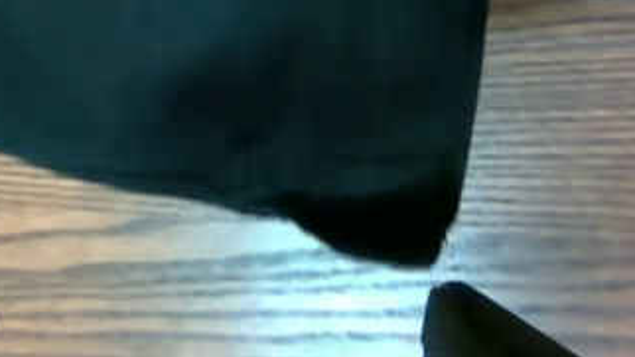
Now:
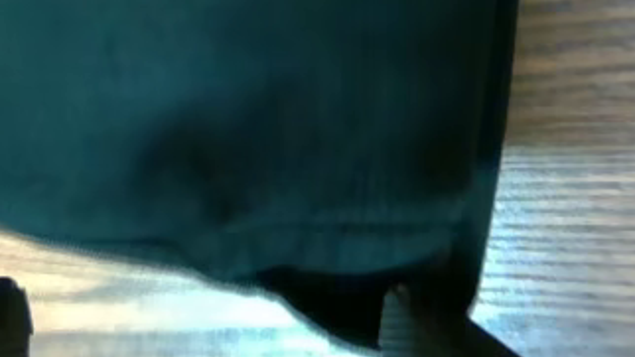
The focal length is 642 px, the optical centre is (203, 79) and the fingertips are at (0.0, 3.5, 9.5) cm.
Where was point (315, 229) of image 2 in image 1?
[323, 158]
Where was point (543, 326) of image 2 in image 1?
[511, 243]
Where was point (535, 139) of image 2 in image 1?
[503, 79]
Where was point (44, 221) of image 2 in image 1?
[83, 159]
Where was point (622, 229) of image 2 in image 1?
[575, 157]
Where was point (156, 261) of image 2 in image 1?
[183, 190]
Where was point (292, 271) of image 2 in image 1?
[303, 194]
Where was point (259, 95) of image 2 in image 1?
[276, 45]
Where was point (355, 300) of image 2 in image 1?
[359, 218]
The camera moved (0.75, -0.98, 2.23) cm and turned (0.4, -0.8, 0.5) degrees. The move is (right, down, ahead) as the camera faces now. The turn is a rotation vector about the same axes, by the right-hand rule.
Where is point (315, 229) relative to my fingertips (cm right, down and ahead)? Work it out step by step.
In image 1: (323, 158)
Lens distortion: small
Corrected for the turn = (323, 158) rotated by (-0.4, 0.8, -0.5) degrees = (333, 162)
Parallax in y = 162 - 229 = -67 px
Pixels from centre = 162 - 79 = 83 px
Depth = (focal length × move down - pixels from centre × move ahead) / parallax = (642 × (-0.98) - 83 × 2.23) / (-67) = (-629.16 - 185.09) / (-67) = -814.25 / (-67) = 12.2 cm
Right of the camera = (x - centre x) × depth / focal length = (315 - 203) × 12.2 / 642 = 2.1 cm
Down from the camera = (y - centre y) × depth / focal length = (229 - 79) × 12.2 / 642 = 2.9 cm
From the fingertips = (right, down, depth) - fingertips = (2.1, 2.9, 12.2) - (0.0, 3.5, 9.5) = (2.1, -0.6, 2.7) cm
Between the fingers? no
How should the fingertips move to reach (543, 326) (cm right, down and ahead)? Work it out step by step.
In image 1: (511, 243)
Lens distortion: small
Corrected for the turn = (511, 243) rotated by (-0.4, 0.8, -0.5) degrees = (524, 246)
Parallax in y = 246 - 326 = -80 px
Pixels from centre = 246 - 79 = 167 px
Depth = (focal length × move down - pixels from centre × move ahead) / parallax = (642 × (-0.98) - 167 × 2.23) / (-80) = (-629.16 - 372.41) / (-80) = -1001.57 / (-80) = 12.5 cm
Right of the camera = (x - centre x) × depth / focal length = (543 - 203) × 12.5 / 642 = 6.6 cm
Down from the camera = (y - centre y) × depth / focal length = (326 - 79) × 12.5 / 642 = 4.8 cm
From the fingertips = (right, down, depth) - fingertips = (6.6, 4.8, 12.5) - (0.0, 3.5, 9.5) = (6.6, 1.3, 3.0) cm
Between the fingers? no
